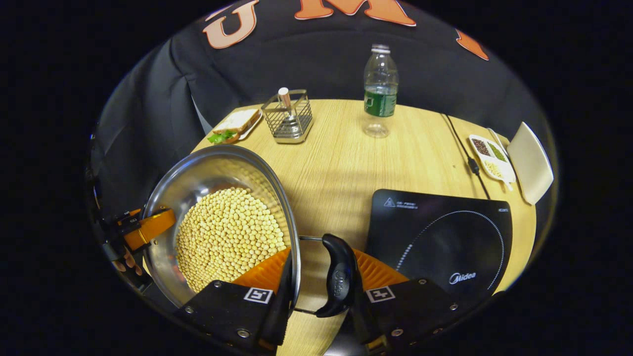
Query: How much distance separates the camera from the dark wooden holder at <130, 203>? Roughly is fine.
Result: I can't spot any dark wooden holder.
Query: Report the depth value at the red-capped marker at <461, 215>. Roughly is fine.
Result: I can't see the red-capped marker here.
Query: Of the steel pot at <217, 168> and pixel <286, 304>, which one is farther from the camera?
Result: My answer is the steel pot at <217, 168>.
